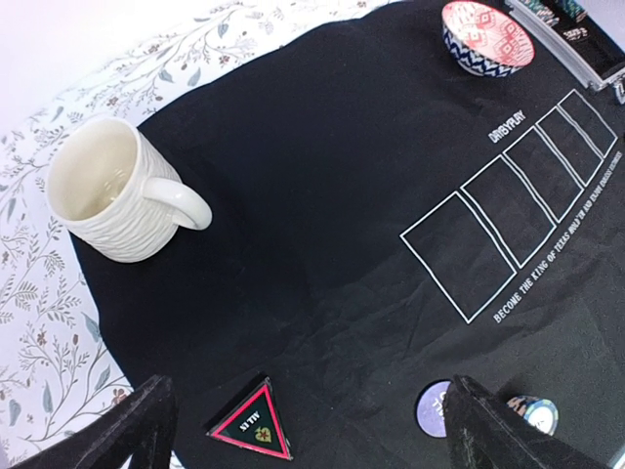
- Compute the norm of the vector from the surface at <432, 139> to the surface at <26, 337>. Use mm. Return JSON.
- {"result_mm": 454}
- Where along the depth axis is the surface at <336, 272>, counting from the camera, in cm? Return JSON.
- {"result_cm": 26.2}
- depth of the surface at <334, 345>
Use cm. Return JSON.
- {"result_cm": 24.4}
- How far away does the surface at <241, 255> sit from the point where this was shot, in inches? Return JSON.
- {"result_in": 10.5}
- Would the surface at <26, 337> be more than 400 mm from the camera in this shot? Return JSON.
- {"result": false}
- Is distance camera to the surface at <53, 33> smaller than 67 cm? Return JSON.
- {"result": true}
